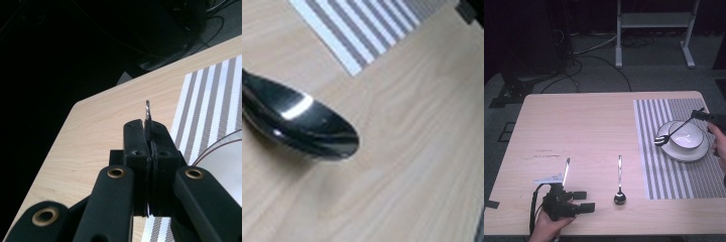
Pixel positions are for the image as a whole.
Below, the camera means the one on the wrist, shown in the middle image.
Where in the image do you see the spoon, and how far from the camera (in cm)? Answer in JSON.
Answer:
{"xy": [297, 116], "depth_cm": 18.9}

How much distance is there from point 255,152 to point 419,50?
207mm

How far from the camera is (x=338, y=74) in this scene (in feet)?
0.85

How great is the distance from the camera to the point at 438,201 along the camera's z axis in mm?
259

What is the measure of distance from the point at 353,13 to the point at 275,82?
12.8 cm

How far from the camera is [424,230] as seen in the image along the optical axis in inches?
9.16

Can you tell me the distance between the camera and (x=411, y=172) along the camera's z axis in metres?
0.26

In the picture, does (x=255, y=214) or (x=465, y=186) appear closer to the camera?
(x=255, y=214)

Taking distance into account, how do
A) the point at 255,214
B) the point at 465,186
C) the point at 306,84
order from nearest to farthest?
1. the point at 255,214
2. the point at 306,84
3. the point at 465,186

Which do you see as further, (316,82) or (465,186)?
(465,186)

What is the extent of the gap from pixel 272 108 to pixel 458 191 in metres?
0.13

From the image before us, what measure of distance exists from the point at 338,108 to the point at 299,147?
0.209 ft

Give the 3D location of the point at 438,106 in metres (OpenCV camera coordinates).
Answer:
(0.045, -0.009, 0.331)

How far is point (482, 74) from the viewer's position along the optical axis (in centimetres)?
44.5

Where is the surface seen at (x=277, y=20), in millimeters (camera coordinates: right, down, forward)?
(-40, -46, 246)

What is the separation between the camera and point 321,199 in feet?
0.63

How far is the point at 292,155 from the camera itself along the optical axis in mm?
196

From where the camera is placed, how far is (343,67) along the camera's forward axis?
0.876 ft
